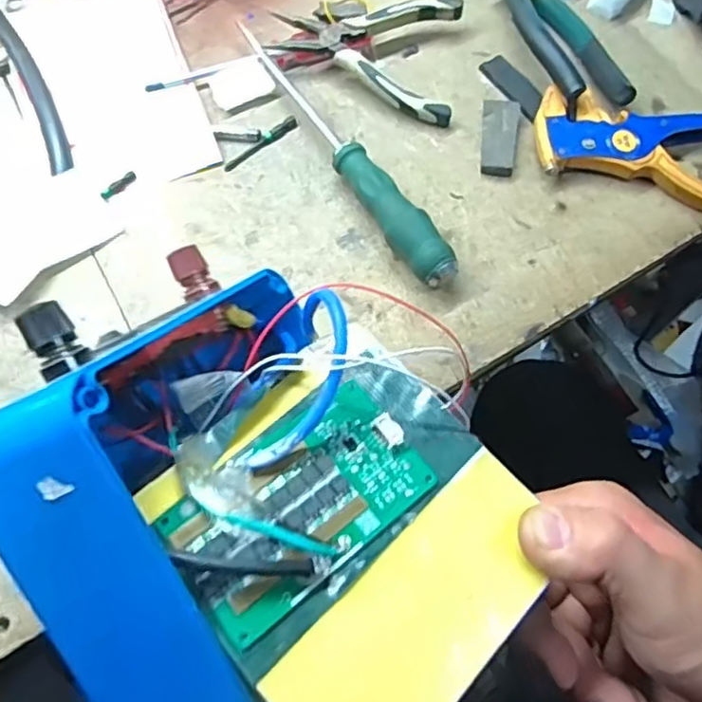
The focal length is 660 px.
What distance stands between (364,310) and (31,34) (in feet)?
1.119

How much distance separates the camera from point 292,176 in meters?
0.467

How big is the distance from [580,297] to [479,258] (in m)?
0.072

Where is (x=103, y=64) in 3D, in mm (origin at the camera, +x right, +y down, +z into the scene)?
(-185, -217, 502)

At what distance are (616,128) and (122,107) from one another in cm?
35.9

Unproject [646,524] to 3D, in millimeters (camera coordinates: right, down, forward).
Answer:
(127, 74, 280)

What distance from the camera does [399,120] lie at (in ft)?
1.570

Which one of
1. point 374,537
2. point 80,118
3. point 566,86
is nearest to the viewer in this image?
point 374,537

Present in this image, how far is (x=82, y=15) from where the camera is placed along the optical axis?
1.703 feet

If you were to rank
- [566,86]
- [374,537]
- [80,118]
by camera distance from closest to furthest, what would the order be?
[374,537], [566,86], [80,118]

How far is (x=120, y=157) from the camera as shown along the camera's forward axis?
47.7 cm

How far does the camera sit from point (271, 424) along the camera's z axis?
268 mm

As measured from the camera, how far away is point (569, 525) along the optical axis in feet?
0.800

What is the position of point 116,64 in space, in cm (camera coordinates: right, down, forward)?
(-17.6, -21.7, 50.1)

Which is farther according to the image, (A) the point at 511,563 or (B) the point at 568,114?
(B) the point at 568,114

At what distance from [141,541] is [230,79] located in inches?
14.73

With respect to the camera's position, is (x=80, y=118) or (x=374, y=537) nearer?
(x=374, y=537)

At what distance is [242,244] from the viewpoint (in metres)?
0.454

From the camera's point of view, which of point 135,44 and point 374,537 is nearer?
point 374,537

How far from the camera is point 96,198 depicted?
0.466m

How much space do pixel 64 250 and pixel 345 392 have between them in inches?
10.73

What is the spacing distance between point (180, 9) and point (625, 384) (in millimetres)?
888

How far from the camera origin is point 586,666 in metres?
0.279
